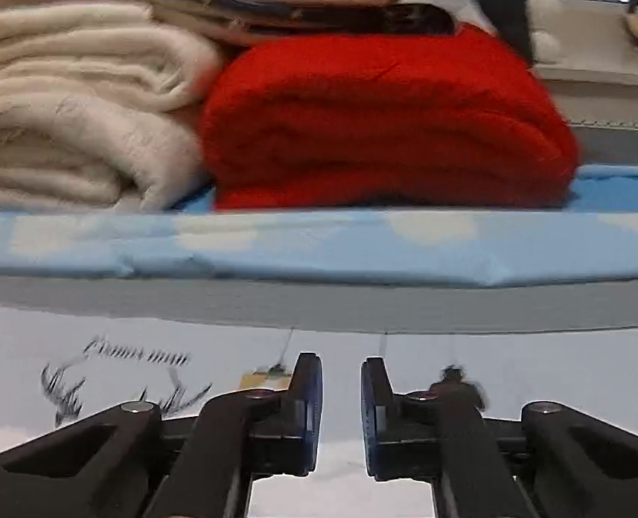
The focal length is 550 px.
* **range to the printed sheet located at (571, 373):** 47.5 cm
* **the red blanket located at (386, 119) range from camera:** 76.1 cm
* **the light blue sheet located at (422, 246) distance from viewpoint:** 69.7 cm
* **extra depth of the point at (39, 129) over the point at (609, 349):** 35.6 cm
* **the point at (294, 1) depth from viewpoint:** 81.7 cm
* **lens-to-point at (365, 127) distance:** 77.1 cm
